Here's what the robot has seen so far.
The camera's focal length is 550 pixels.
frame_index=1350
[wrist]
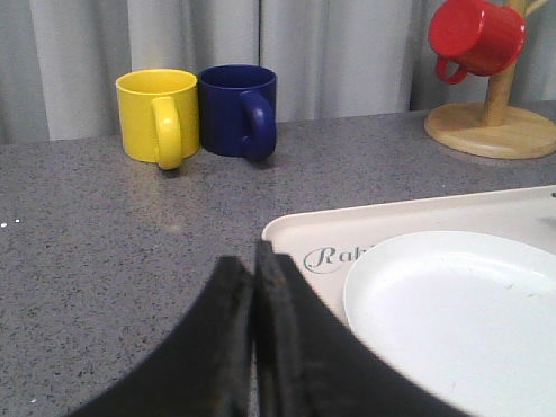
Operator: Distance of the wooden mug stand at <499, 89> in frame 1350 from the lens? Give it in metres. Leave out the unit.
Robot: 0.634
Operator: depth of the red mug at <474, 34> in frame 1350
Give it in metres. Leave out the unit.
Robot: 0.533
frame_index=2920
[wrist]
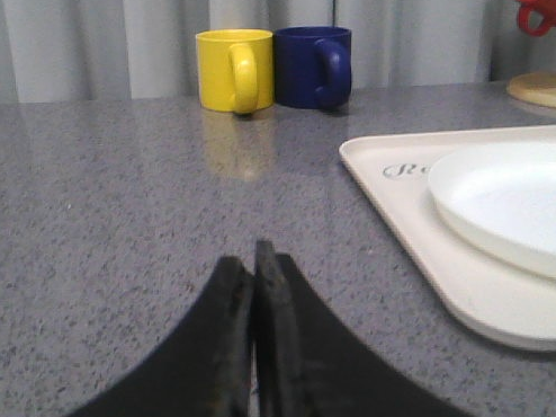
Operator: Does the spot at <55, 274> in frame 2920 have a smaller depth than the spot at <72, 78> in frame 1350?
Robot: Yes
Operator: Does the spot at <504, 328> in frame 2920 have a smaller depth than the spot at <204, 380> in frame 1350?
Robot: No
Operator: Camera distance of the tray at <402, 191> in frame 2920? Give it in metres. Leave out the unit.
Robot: 0.401
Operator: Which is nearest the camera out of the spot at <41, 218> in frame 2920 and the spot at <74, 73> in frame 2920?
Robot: spot at <41, 218> in frame 2920
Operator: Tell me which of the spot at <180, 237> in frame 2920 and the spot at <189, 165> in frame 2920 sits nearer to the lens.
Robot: spot at <180, 237> in frame 2920
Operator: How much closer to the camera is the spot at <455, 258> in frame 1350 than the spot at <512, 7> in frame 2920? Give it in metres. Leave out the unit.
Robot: 0.251
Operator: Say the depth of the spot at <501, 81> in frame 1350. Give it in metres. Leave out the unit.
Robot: 0.626
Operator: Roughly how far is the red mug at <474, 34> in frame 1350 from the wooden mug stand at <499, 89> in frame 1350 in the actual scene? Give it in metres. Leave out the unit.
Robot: 0.122
